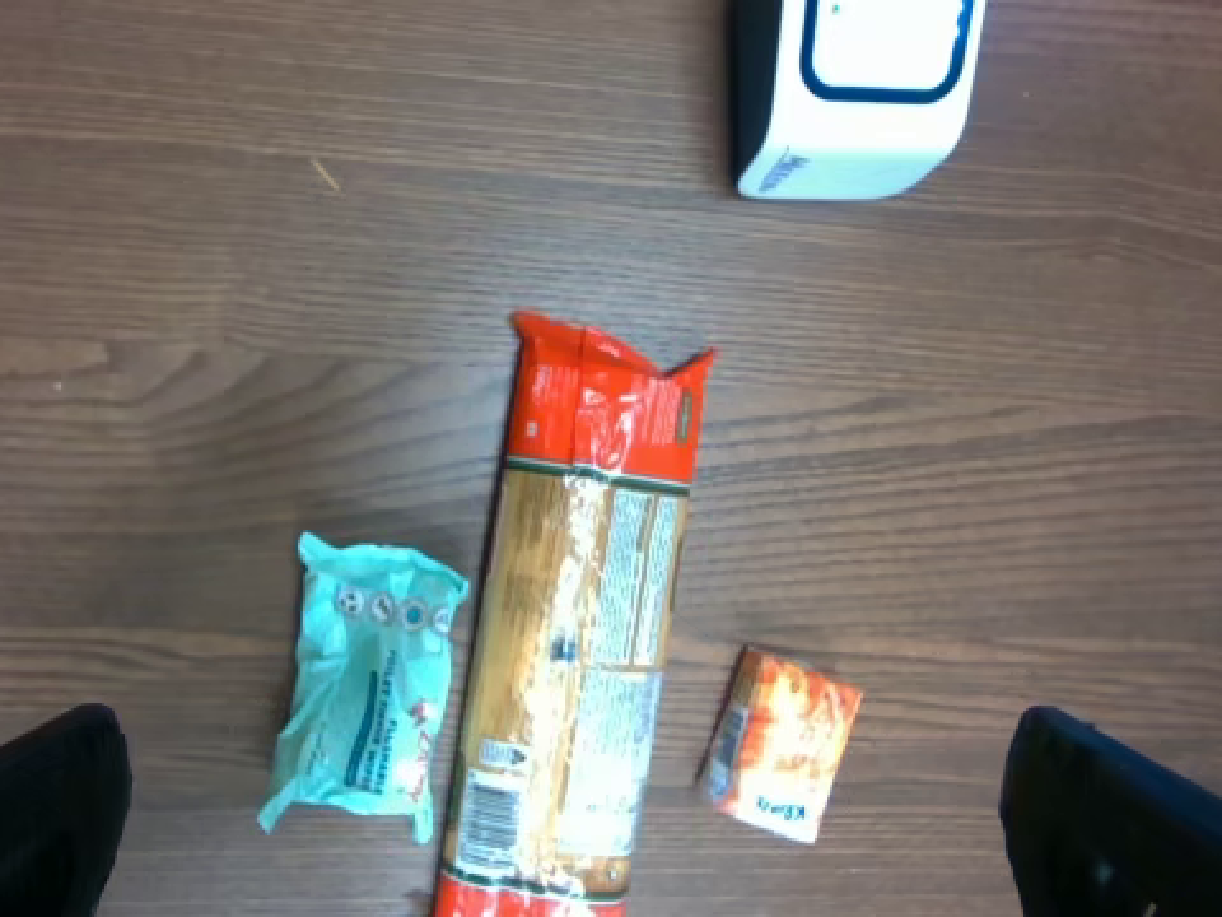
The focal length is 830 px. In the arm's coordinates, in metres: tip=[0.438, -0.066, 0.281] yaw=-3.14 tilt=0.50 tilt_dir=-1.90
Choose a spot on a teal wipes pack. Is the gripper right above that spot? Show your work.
Teal wipes pack: at (383, 597)
Spot straight below the gripper: (441, 546)
Error right in the image ≈ -0.026 m
Error up in the image ≈ -0.020 m
Image right, in the arm's axes = (cos(yaw), sin(yaw)) = (cos(-3.14), sin(-3.14)) = (-1.000, -0.002)
Image up, in the arm's axes = (-sin(yaw), cos(yaw)) = (0.002, -1.000)
Move = error right × image right + error up × image up = -0.026 × (-1.000, -0.002) + (-0.020) × (0.002, -1.000) = (0.026, 0.020) m
Goal = tip + move = (0.438, -0.066) + (0.026, 0.020) = (0.464, -0.046) m
Distance to move = √(0.026² + 0.020²) = 0.033 m
Lined up (within 0.02 m)? 0.033 ≥ 0.02, so no
